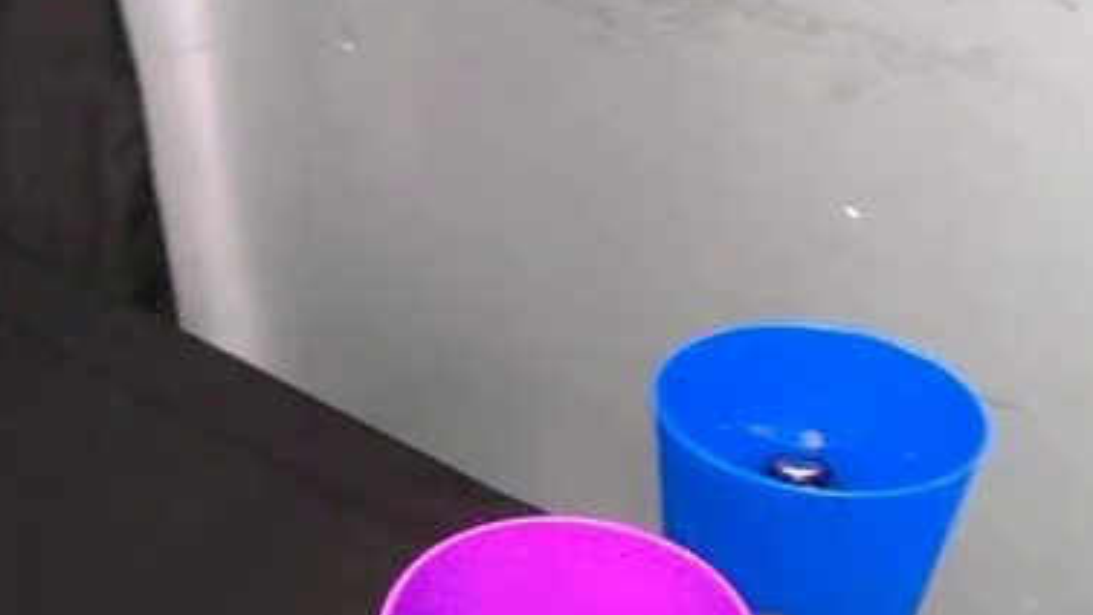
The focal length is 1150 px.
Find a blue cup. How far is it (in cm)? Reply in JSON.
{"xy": [839, 413], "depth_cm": 25.0}
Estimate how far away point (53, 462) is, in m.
0.50
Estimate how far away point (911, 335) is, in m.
0.66
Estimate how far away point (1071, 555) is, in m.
0.64
